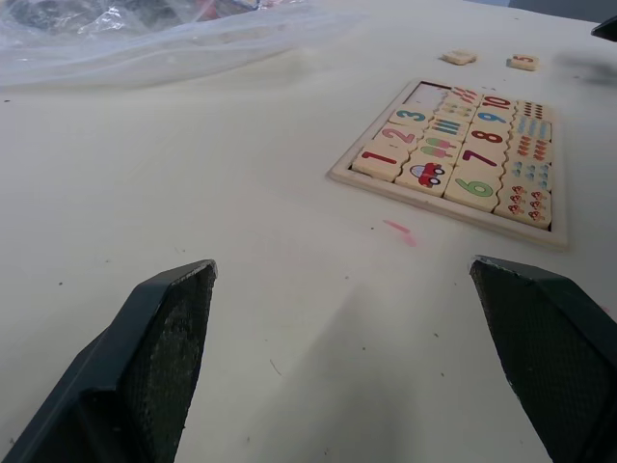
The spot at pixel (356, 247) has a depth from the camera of 18.6 cm.
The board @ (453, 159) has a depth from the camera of 24.6 cm.
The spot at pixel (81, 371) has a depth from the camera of 5.6 cm.
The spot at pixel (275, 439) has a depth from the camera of 11.6 cm.
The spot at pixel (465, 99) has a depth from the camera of 32.4 cm.
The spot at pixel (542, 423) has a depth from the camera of 7.4 cm.
